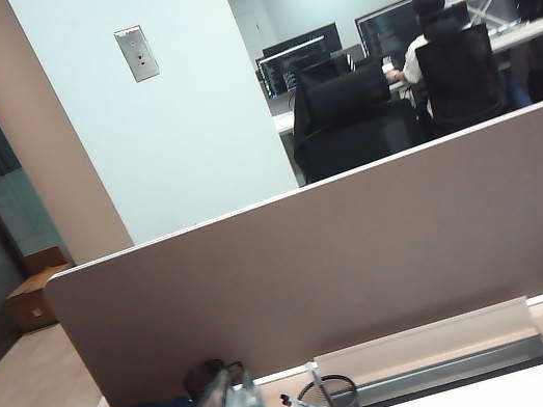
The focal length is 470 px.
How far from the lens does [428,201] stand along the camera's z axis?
75.5 centimetres

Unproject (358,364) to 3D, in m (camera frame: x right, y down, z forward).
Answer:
(0.153, 0.283, 0.827)

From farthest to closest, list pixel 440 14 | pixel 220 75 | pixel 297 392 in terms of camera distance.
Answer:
pixel 440 14 > pixel 220 75 > pixel 297 392

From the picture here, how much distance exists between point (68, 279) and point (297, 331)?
0.411 metres

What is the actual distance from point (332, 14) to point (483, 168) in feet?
13.494

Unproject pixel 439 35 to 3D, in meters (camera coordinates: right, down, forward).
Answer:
(1.105, -1.102, 3.085)

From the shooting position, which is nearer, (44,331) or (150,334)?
(150,334)

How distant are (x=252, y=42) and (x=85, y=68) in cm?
294.1

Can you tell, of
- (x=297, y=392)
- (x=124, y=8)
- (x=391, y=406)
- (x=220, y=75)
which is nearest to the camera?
(x=391, y=406)

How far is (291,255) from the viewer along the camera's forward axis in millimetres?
795

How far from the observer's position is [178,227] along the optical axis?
7.356 ft

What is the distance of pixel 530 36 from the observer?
3302mm

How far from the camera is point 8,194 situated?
392.1 cm

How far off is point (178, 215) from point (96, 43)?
2.703ft

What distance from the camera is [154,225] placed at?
218.9cm

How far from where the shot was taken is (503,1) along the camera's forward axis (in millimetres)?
3632

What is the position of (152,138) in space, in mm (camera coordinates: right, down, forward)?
(-541, -294, 2146)

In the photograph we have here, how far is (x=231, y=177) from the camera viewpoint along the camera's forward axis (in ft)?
7.681

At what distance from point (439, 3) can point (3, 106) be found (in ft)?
8.519

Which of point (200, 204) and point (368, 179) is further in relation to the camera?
point (200, 204)

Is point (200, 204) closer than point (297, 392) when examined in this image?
No

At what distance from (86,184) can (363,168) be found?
1.710 m

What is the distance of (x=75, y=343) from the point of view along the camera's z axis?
87.1cm
